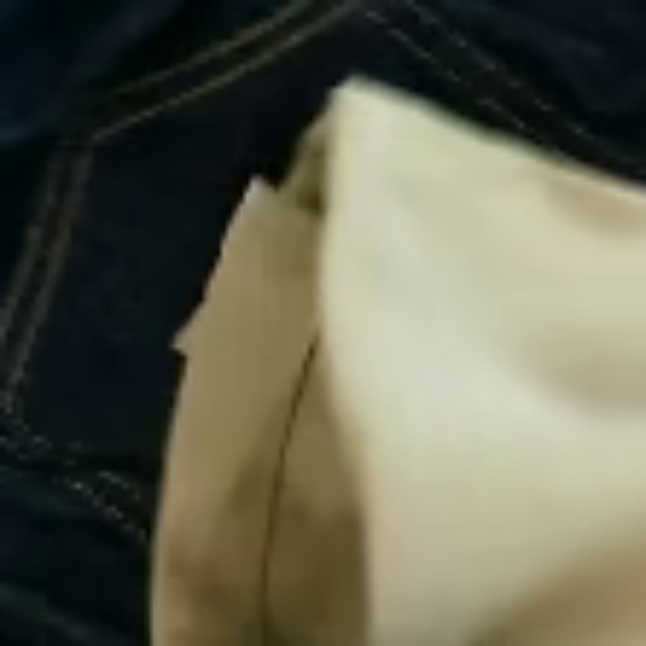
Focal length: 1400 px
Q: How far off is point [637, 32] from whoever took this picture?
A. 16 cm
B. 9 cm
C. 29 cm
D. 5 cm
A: C.
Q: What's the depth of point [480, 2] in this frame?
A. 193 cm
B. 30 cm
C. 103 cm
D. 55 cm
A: B.
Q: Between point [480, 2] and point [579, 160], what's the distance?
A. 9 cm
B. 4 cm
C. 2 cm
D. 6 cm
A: B.
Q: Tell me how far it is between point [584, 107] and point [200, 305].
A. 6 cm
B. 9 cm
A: B.
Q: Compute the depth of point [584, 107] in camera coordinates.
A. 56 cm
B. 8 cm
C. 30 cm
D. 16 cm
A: C.
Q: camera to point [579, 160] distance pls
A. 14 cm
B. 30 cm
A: B.
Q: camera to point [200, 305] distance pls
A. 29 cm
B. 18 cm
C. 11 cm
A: A.
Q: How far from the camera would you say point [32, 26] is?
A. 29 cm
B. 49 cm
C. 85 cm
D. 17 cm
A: A.
